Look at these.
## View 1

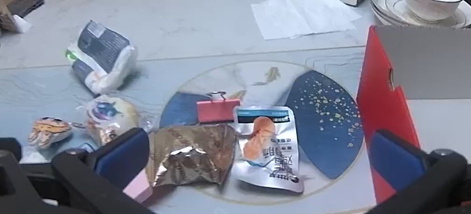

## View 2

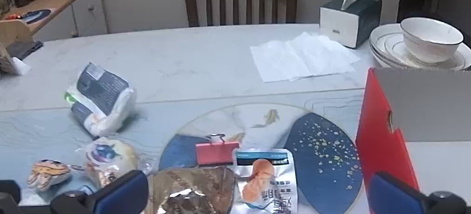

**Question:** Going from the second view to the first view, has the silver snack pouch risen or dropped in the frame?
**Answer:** risen

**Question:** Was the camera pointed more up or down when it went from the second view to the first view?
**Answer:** down

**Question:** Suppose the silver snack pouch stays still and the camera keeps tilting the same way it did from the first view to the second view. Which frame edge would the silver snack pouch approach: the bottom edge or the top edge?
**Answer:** the bottom edge

